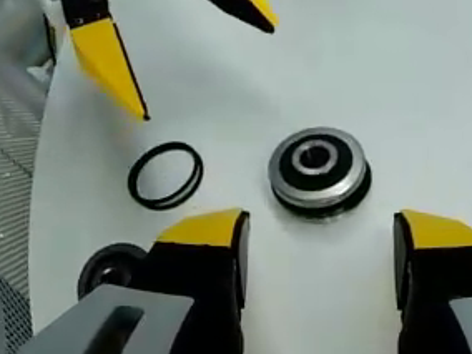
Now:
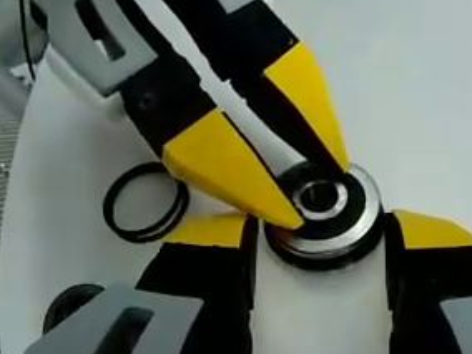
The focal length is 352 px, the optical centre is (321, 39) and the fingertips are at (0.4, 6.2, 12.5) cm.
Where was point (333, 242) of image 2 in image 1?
[326, 191]
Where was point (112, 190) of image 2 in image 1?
[135, 166]
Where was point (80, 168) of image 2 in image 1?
[104, 147]
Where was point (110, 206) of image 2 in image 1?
[134, 180]
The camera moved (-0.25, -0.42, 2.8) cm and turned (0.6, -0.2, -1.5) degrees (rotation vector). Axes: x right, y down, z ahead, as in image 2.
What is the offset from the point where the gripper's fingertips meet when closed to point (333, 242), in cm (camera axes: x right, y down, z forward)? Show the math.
Match in image 1: (326, 191)
Lens distortion: too large to triangulate
Depth ≈ 9.9 cm
Right of the camera ≈ 0.4 cm
Down from the camera ≈ 6.5 cm
From the fingertips = (right, down, depth) - fingertips = (0.4, 6.5, 9.9) - (0.4, 6.2, 12.5) = (0.0, 0.3, -2.6) cm
Between the fingers? maybe
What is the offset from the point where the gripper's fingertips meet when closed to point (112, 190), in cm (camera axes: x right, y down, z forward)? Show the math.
Match in image 1: (135, 166)
Lens distortion: too large to triangulate
Depth ≈ 13.9 cm
Right of the camera ≈ -10.3 cm
Down from the camera ≈ 7.4 cm
From the fingertips = (right, down, depth) - fingertips = (-10.3, 7.4, 13.9) - (0.4, 6.2, 12.5) = (-10.7, 1.2, 1.4) cm
Between the fingers? no
